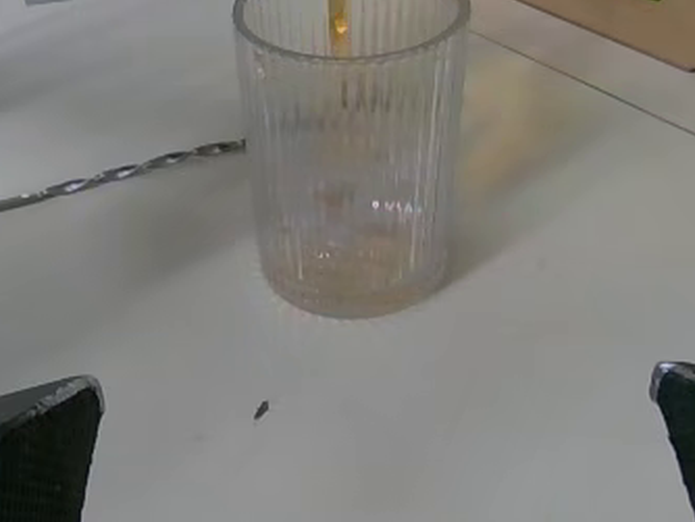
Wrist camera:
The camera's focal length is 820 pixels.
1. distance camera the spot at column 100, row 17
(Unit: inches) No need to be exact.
17 in
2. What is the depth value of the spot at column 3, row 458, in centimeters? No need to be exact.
7 cm
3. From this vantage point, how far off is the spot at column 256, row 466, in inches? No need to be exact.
9 in
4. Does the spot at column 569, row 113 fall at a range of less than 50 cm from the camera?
yes
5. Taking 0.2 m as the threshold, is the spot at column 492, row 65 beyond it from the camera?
yes
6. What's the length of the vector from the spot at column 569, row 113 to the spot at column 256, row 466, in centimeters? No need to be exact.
22 cm
